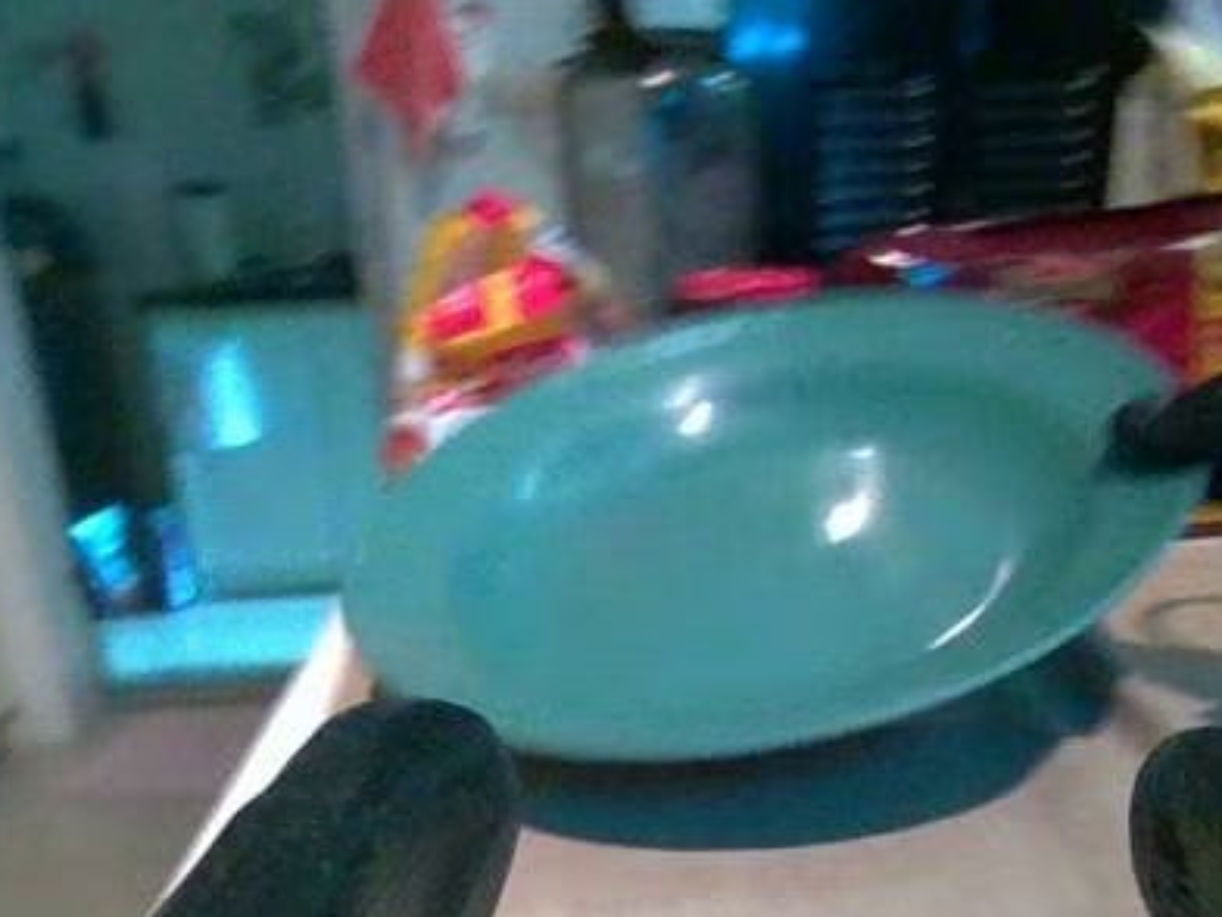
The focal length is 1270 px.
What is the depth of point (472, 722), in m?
0.10
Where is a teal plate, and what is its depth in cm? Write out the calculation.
Pixel: (784, 525)
Endpoints: (347, 612), (1105, 461)
Size in the image = √((1105 − 347)² + (612 − 461)²) = 773 px
Real size ≈ 20.1 cm
Distance = focal length × real size / size in the image = 1270 × 20.1 / 773 = 33.0 cm
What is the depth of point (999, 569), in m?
0.32
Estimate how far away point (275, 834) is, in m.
0.07
